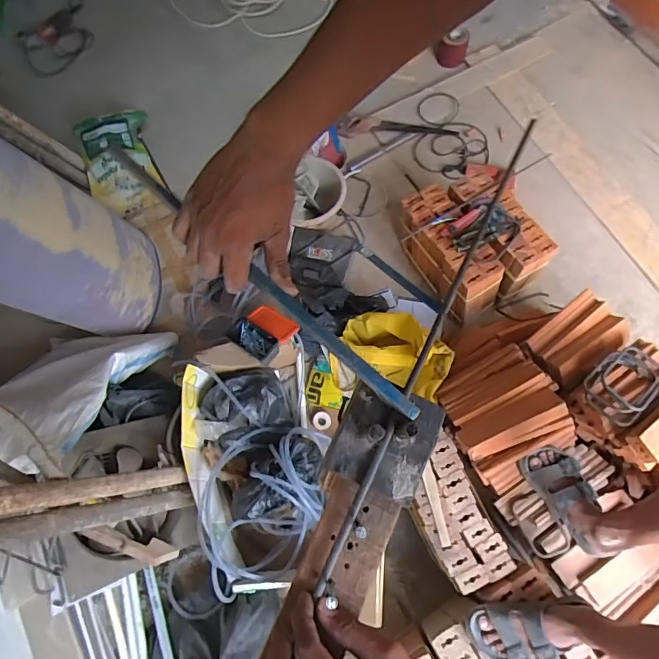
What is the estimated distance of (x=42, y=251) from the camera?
1.093 metres

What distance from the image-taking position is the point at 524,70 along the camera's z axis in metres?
1.726

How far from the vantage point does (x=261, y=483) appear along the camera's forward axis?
3.553 ft

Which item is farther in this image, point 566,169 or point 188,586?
point 566,169

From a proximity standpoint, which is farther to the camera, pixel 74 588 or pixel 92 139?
pixel 92 139

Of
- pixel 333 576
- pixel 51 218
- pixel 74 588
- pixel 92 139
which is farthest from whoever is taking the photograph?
pixel 92 139

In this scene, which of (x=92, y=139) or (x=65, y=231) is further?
(x=92, y=139)

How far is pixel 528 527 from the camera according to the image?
106.8cm

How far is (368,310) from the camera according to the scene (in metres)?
1.337

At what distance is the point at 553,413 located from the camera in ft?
3.321

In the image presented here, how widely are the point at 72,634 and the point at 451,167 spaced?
176.3 cm

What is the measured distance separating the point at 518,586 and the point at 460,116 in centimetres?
156.6

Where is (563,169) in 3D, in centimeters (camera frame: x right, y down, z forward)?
(79.8, -54.7, 157.2)

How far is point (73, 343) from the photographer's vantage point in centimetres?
138.4

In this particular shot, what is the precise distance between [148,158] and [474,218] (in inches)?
45.42

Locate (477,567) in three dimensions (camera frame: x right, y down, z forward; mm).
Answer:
(318, 512, 992)

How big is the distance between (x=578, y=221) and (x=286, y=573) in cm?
141.1

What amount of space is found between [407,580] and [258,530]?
0.408 meters

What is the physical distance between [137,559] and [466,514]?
2.519 ft

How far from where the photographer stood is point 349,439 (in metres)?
0.394

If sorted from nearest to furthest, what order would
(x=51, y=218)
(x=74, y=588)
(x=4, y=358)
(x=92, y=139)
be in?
(x=74, y=588)
(x=51, y=218)
(x=4, y=358)
(x=92, y=139)

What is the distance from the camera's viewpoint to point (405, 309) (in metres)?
1.464

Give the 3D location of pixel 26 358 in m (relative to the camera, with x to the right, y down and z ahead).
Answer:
(-0.931, 0.088, 1.417)
